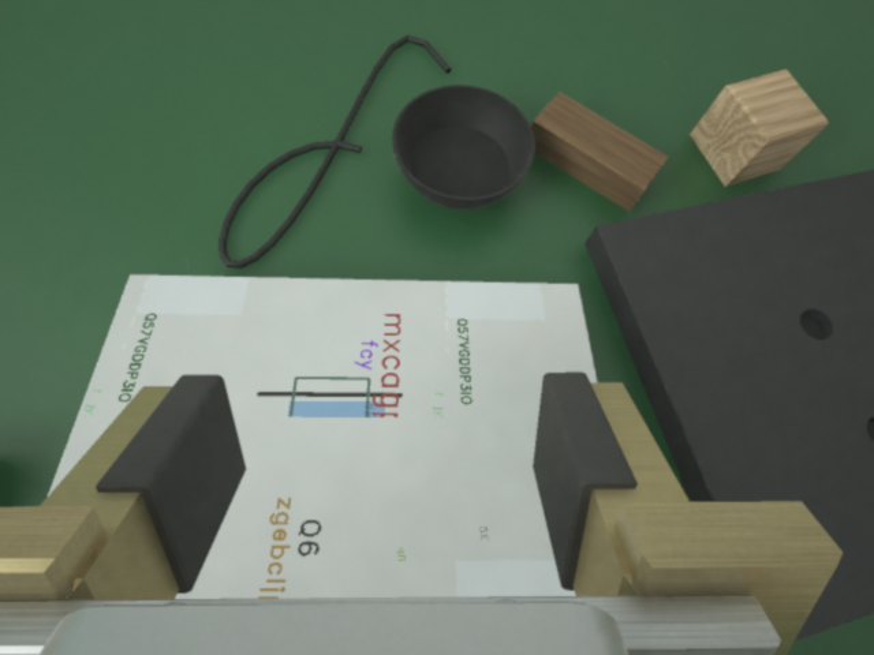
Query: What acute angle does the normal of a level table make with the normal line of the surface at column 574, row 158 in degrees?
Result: 90
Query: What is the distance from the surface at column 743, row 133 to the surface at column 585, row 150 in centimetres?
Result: 6.7
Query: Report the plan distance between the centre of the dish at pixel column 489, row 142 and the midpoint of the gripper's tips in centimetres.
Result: 13.0
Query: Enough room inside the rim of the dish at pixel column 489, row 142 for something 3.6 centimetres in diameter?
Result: yes
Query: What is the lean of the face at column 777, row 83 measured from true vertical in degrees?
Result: 90
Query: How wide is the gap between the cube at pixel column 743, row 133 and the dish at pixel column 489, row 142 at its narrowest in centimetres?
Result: 8.5
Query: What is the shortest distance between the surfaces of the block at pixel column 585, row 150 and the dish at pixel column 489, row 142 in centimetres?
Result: 0.6
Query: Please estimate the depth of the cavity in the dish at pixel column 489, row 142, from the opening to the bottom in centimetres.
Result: 1.6
